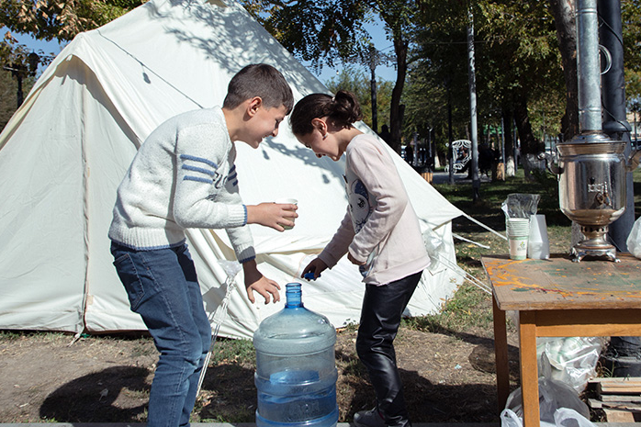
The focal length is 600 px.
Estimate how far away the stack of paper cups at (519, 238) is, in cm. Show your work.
Edge pixels: (517, 217), (517, 260)
Real size: about 20.5 cm
Size in pixels = 260 - 217 = 43 px
Depth = focal length * real size / size in pixels = 600 * 20.5 / 43 = 286.0 cm
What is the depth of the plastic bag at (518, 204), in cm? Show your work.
Edge pixels: (502, 206), (537, 206)
Real size: about 18.3 cm
Size in pixels = 537 - 502 = 35 px
Depth = focal length * real size / size in pixels = 600 * 18.3 / 35 = 313.7 cm
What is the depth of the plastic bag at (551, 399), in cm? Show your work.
Edge pixels: (500, 413), (589, 413)
Real size: about 40.2 cm
Size in pixels = 589 - 500 = 89 px
Depth = focal length * real size / size in pixels = 600 * 40.2 / 89 = 271.0 cm
